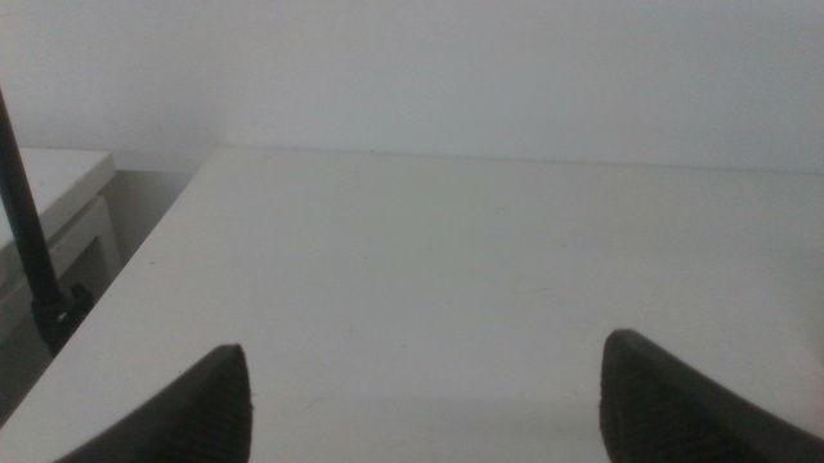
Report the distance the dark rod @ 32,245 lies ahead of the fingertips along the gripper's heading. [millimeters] I'd say 289 millimeters.
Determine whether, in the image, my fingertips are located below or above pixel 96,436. The fingertips appear above pixel 96,436 in the image.
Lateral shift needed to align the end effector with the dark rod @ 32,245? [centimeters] Maybe 27.5 centimeters to the left.
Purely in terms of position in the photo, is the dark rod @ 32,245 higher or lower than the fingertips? The dark rod @ 32,245 is higher in the photo.
